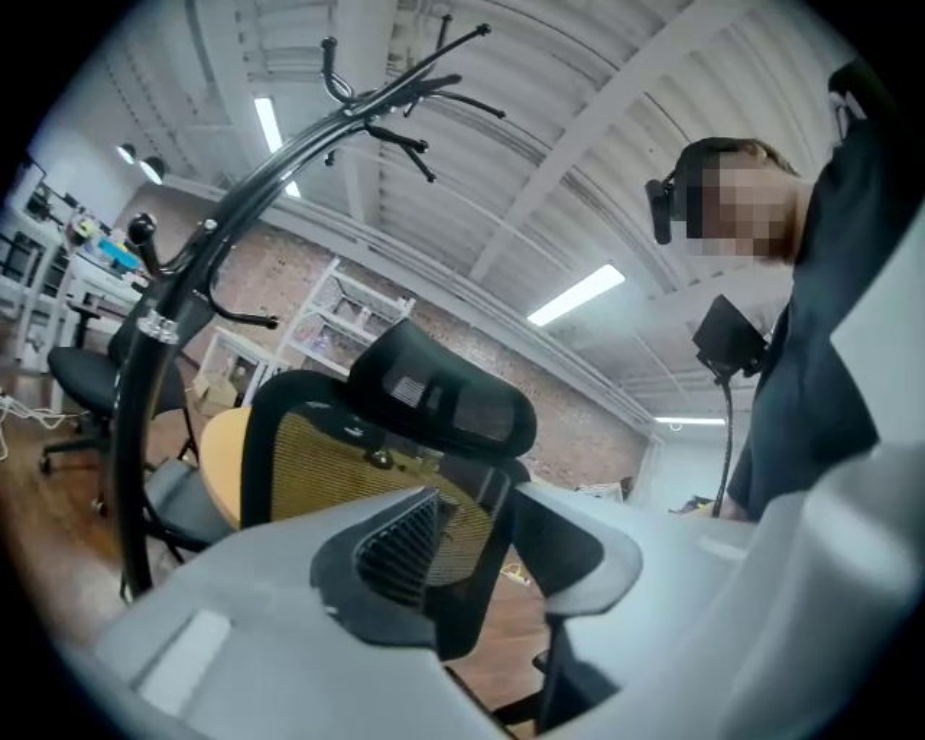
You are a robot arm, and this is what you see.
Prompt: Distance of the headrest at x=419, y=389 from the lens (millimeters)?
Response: 333

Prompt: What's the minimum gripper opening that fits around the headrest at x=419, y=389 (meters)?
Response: 0.168

